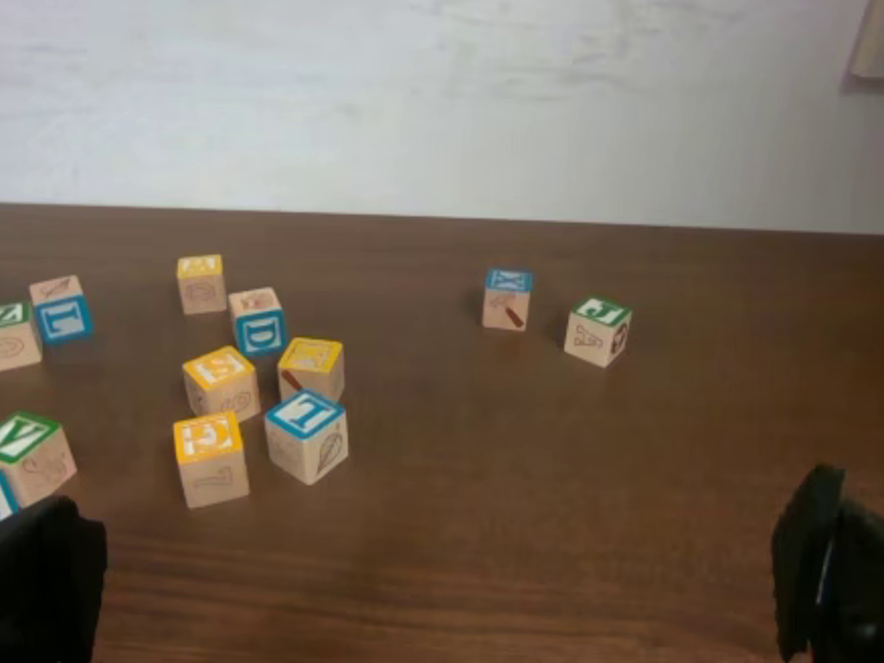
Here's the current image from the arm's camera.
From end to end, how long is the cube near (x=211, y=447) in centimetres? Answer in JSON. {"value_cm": 4.2}
